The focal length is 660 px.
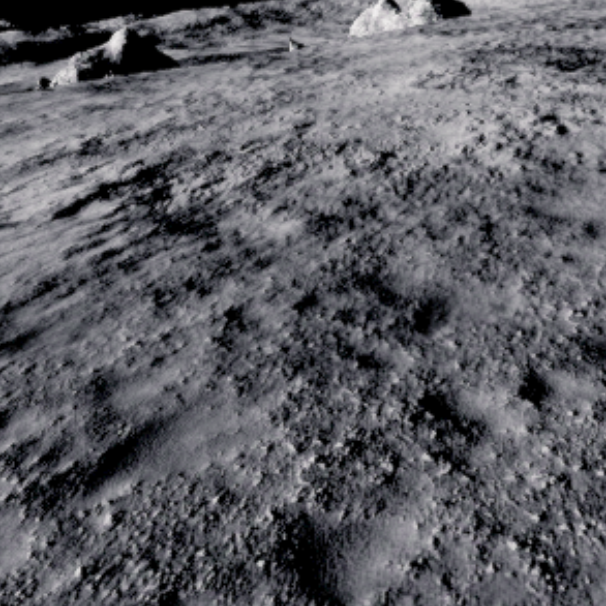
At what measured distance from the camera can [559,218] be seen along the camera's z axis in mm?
11587

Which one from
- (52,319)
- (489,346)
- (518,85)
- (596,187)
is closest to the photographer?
(489,346)

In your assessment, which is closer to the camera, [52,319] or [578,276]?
[578,276]

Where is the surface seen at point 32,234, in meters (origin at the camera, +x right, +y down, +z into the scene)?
(-6.15, -1.64, 16.81)

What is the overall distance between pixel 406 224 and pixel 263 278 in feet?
10.8

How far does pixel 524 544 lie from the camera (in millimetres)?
4618

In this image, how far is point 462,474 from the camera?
5509mm

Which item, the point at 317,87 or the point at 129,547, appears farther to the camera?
the point at 317,87

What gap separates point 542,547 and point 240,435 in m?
3.19

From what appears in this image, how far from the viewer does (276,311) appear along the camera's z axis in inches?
384

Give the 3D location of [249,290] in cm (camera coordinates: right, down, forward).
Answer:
(-77, -21, 1077)

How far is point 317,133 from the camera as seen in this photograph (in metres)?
24.3

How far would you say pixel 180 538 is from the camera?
5.47 m

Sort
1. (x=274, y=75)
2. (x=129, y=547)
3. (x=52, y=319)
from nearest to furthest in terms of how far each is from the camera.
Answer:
(x=129, y=547) < (x=52, y=319) < (x=274, y=75)

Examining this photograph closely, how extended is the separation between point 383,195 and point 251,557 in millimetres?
11192

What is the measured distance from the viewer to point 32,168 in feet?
90.5

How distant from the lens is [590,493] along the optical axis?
16.3 feet

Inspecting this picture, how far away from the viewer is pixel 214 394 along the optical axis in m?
7.66

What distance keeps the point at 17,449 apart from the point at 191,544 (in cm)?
275

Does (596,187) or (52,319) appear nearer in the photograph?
(52,319)

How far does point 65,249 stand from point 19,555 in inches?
405

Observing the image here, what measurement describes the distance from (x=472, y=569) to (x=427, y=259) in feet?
22.7

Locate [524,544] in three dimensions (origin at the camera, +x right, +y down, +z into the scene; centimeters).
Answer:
(161, 174, 462)
